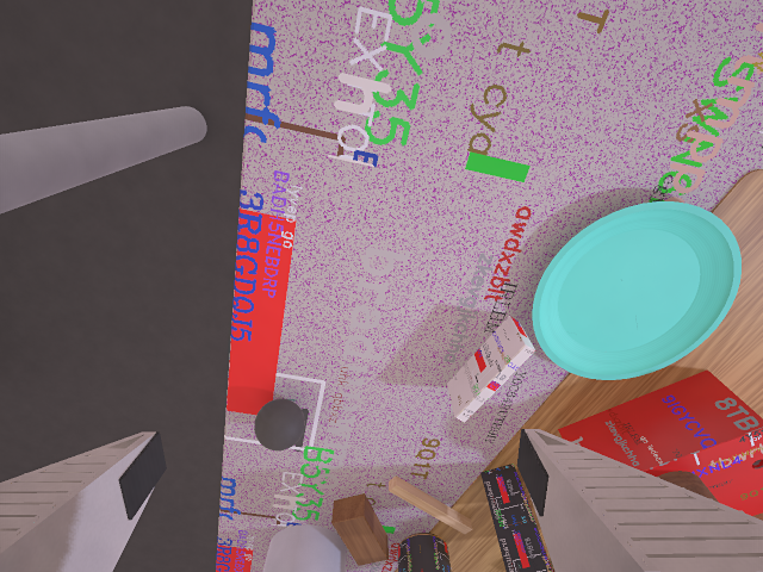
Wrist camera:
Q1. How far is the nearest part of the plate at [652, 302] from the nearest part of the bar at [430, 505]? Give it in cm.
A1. 18

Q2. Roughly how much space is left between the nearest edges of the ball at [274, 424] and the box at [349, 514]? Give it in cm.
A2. 11

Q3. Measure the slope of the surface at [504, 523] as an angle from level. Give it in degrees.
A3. 90

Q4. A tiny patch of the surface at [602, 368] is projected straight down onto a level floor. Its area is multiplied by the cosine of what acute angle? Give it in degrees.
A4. 30

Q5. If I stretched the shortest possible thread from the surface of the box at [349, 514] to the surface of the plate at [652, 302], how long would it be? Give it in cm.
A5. 22

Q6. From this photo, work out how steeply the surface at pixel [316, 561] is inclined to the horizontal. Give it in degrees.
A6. 89

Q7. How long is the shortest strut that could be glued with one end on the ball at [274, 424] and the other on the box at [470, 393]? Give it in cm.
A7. 12

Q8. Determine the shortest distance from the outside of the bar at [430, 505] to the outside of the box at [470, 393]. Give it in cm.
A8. 11

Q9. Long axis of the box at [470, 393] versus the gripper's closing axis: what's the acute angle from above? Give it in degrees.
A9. 57

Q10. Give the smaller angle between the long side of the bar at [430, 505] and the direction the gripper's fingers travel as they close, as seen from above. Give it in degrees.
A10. 41

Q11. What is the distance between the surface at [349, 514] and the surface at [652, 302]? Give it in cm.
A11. 32

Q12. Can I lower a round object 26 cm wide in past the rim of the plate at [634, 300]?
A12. no

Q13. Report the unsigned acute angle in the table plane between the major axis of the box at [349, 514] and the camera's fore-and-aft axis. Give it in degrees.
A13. 18

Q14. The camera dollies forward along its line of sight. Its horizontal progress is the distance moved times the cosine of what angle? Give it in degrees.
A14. 63

